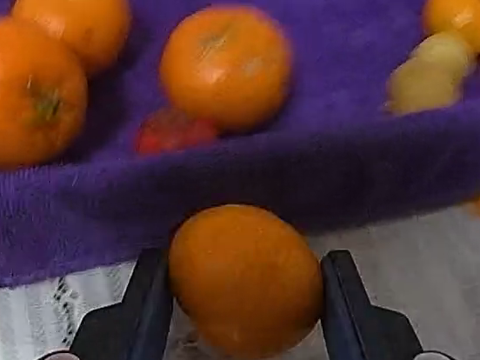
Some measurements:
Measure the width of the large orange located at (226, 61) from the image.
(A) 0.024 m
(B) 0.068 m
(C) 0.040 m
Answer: C
